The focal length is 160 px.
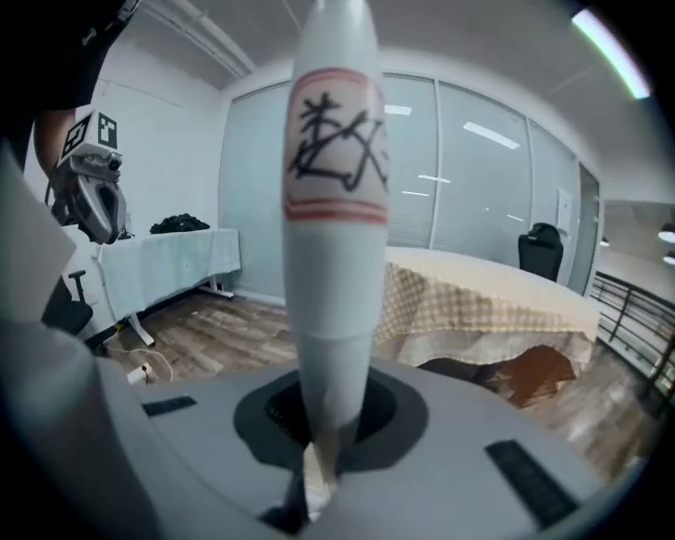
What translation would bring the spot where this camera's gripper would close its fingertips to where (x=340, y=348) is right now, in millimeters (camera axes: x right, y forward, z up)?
(7, -55, 27)

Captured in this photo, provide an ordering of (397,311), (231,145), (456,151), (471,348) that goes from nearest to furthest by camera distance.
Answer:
(471,348) < (397,311) < (456,151) < (231,145)

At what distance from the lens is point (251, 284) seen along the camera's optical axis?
1.653 metres

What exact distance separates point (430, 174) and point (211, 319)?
2.258 meters

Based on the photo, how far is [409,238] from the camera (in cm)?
124.0

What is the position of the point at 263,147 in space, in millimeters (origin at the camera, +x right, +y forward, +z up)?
(-737, 1219, 1227)

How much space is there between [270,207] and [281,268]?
600mm

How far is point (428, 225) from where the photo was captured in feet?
3.869

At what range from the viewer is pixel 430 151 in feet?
3.294

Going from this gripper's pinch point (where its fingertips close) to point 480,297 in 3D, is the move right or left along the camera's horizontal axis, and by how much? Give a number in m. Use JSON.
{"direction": "right", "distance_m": 0.266}

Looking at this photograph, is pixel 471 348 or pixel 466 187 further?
pixel 466 187

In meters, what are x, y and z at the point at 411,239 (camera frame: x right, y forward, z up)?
(0.601, 1.240, 0.280)

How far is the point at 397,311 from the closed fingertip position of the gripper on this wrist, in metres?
0.351

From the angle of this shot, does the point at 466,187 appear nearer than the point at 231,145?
Yes

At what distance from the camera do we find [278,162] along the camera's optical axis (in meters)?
1.243

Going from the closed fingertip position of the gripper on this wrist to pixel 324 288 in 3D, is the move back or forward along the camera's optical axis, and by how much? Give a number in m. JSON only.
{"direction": "back", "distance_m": 0.058}

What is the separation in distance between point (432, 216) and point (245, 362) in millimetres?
1738

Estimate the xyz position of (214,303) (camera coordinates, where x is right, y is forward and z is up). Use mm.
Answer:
(-1345, 1452, -319)

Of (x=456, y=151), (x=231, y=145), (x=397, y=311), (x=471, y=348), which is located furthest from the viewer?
(x=231, y=145)

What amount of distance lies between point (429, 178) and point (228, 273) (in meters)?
2.278

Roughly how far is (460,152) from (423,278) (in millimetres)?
1453

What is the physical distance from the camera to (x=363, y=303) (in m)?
0.051

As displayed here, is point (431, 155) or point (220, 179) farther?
point (220, 179)

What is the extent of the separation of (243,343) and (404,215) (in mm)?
1585

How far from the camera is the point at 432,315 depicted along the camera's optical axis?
0.306 metres

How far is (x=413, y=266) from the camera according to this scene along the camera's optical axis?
0.409m

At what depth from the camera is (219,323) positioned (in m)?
1.173
